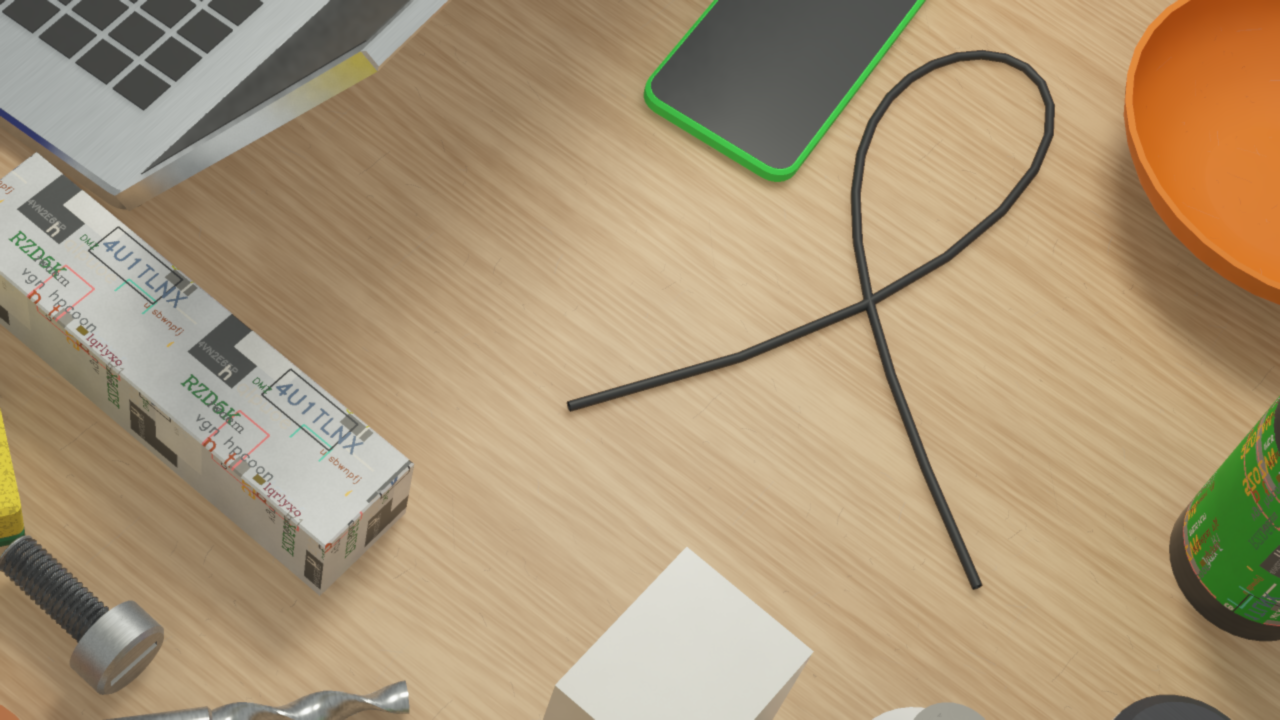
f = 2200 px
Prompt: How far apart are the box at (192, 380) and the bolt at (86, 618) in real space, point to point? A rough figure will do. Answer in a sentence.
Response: A straight line from the box at (192, 380) to the bolt at (86, 618) would be 9 centimetres long.

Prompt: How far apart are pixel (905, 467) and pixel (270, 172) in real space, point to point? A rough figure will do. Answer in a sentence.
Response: A straight line from pixel (905, 467) to pixel (270, 172) would be 28 centimetres long.

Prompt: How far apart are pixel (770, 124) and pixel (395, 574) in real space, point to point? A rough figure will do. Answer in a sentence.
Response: A straight line from pixel (770, 124) to pixel (395, 574) would be 26 centimetres long.

